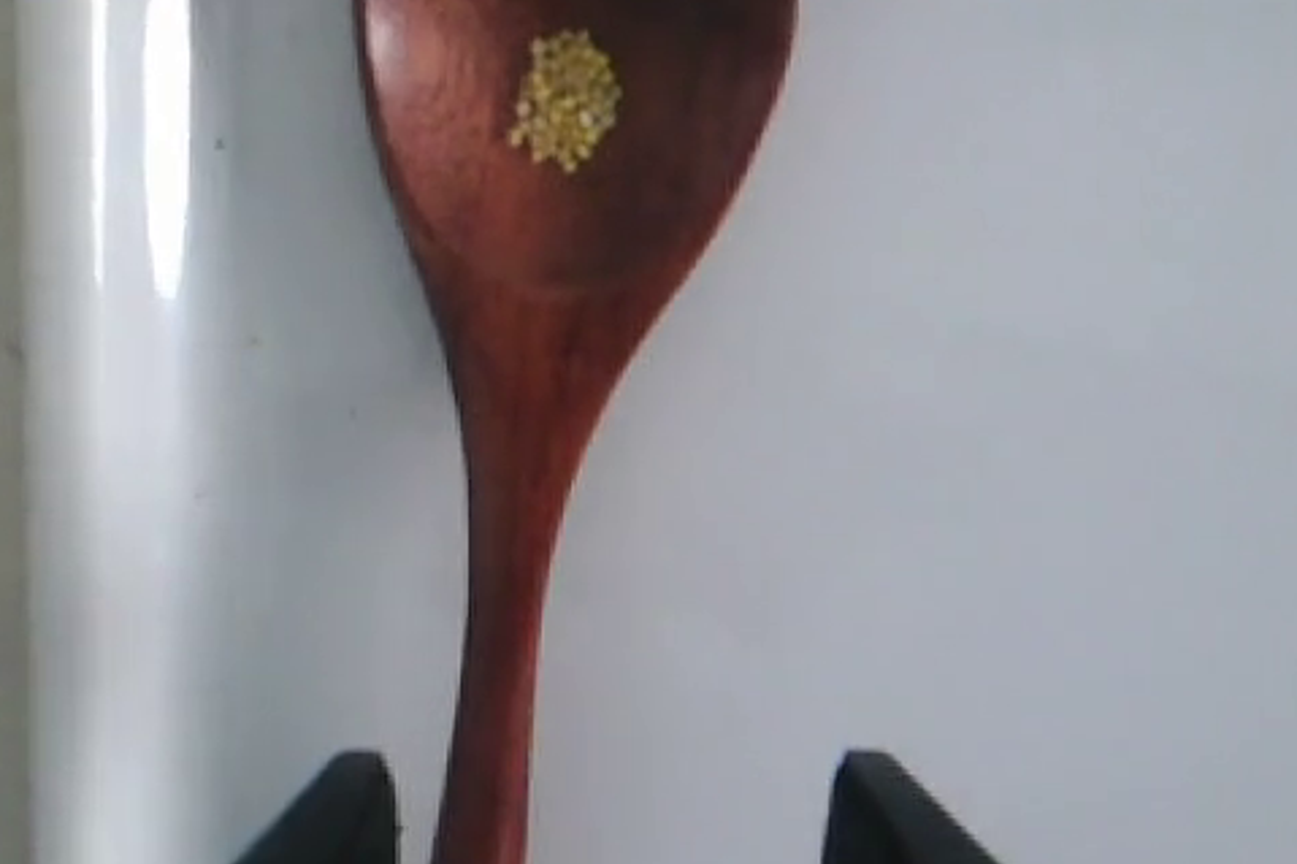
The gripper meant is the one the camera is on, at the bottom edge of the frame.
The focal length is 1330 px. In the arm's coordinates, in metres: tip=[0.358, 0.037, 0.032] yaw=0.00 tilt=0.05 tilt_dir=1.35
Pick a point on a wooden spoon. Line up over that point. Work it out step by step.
Wooden spoon: pixel (551, 269)
Spot straight below the gripper: (612, 661)
Gap right in the image ~ -0.007 m
Gap up in the image ~ 0.049 m
Image right, in the arm's axes = (cos(yaw), sin(yaw)) = (cos(0.00), sin(0.00)) = (1.000, 0.000)
Image up, in the arm's axes = (-sin(yaw), cos(yaw)) = (0.000, 1.000)
Move = gap right * image right + gap up * image up = -0.007 * (1.000, 0.000) + 0.049 * (0.000, 1.000) = (-0.007, 0.049) m
Target = tip + move = (0.358, 0.037) + (-0.007, 0.049) = (0.351, 0.086) m
Distance to move = sqrt((-0.007)**2 + 0.049**2) = 0.049 m
Already lined up (within 0.02 m)? 0.049 >= 0.02, so no
